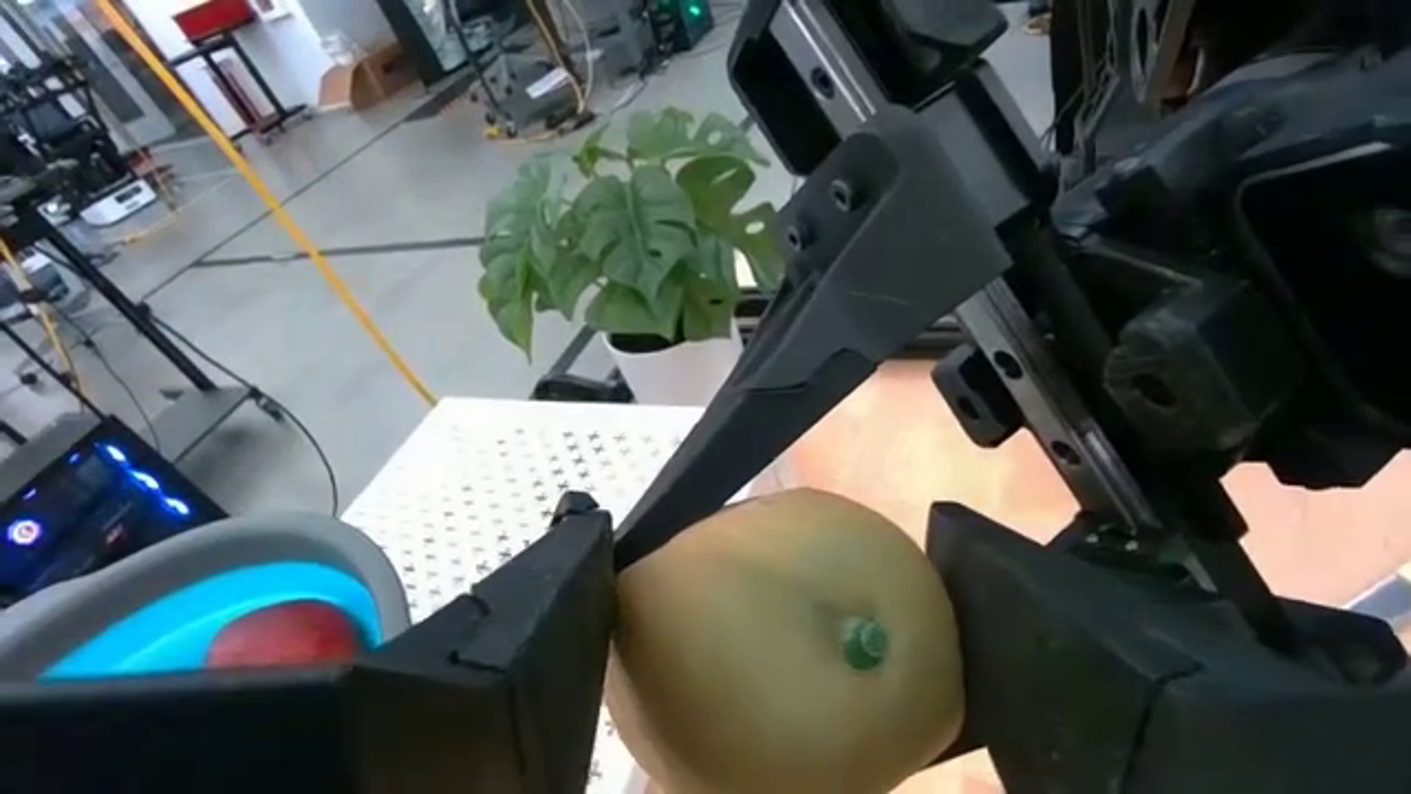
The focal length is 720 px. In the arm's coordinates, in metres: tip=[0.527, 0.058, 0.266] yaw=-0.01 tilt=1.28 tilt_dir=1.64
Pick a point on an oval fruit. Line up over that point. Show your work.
Oval fruit: at (783, 642)
Spot straight below the gripper: (776, 528)
Offset right in the picture: about 0.001 m
Offset up in the picture: about -0.027 m
Picture right, in the arm's axes = (cos(yaw), sin(yaw)) = (cos(-0.01), sin(-0.01)) = (1.000, -0.010)
Picture up, in the arm's axes = (-sin(yaw), cos(yaw)) = (0.010, 1.000)
Move = offset right * picture right + offset up * picture up = 0.001 * (1.000, -0.010) + (-0.027) * (0.010, 1.000) = (0.001, -0.027) m
Goal = tip + move = (0.527, 0.058) + (0.001, -0.027) = (0.528, 0.031) m
Distance to move = sqrt(0.001^2 + (-0.027)^2) = 0.027 m
Lined up before the move (within 0.02 m)? 0.027 >= 0.02, so no
